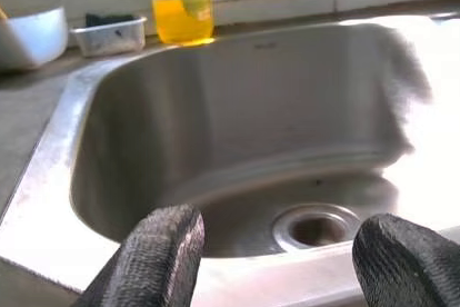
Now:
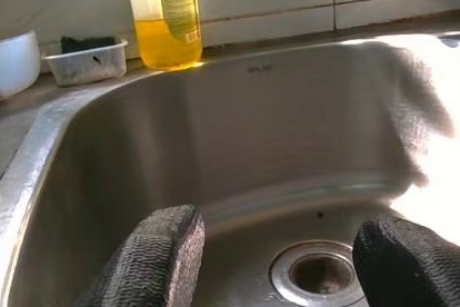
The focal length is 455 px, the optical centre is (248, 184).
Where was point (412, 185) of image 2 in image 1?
[403, 155]
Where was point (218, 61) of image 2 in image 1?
[227, 38]
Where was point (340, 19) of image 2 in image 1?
[340, 2]
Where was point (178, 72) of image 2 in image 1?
[191, 47]
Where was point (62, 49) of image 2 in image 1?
[87, 24]
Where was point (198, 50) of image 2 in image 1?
[209, 27]
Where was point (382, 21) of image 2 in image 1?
[379, 4]
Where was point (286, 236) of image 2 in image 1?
[286, 199]
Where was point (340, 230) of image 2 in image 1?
[336, 196]
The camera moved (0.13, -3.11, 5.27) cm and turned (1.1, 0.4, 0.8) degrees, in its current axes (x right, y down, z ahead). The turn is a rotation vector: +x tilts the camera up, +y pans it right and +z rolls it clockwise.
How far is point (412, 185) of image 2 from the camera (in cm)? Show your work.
In image 1: (403, 155)
Lens distortion: small
Without the rotation = (403, 155) rotated by (-1.1, -0.4, -0.8) degrees = (399, 162)
Disparity in y = 162 − 185 = -23 px
Pixels from centre = 162 − 184 = -22 px
Depth = (focal length × move down − pixels from centre × move ahead) / disparity = (455 × (-3.11) − (-22) × 5.27) / (-23) = (-1415.05 − (-115.94)) / (-23) = -1299.11 / (-23) = 56.5 cm
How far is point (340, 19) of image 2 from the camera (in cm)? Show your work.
In image 1: (340, 2)
Lens distortion: small
Without the rotation = (340, 2) rotated by (-1.1, -0.4, -0.8) degrees = (334, 11)
Disparity in y = 11 − 19 = -8 px, too small to triangulate
Estimated depth ≈ 57.4 cm
